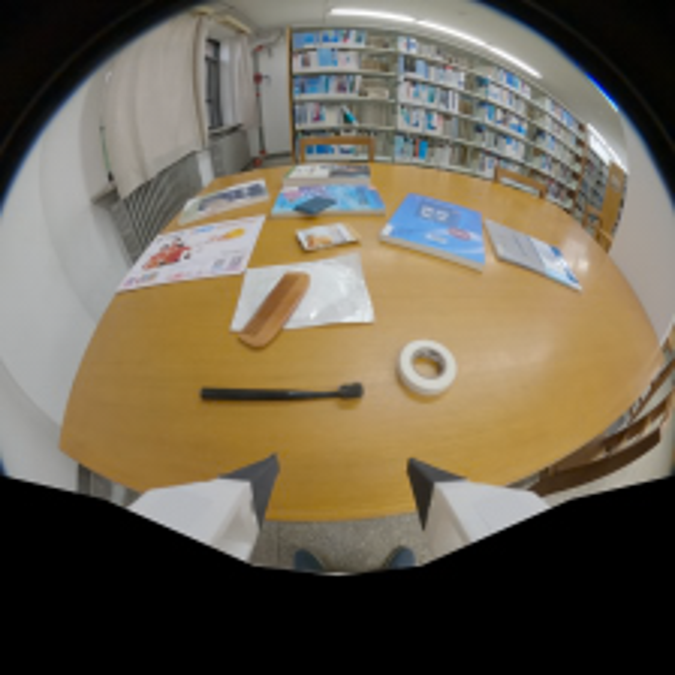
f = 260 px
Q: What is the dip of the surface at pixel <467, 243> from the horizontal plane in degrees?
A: 1°.
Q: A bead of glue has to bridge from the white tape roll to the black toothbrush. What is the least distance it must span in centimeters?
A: 4.2 cm.
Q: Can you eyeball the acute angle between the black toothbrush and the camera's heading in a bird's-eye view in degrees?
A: 88°.
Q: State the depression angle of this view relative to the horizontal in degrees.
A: 51°.
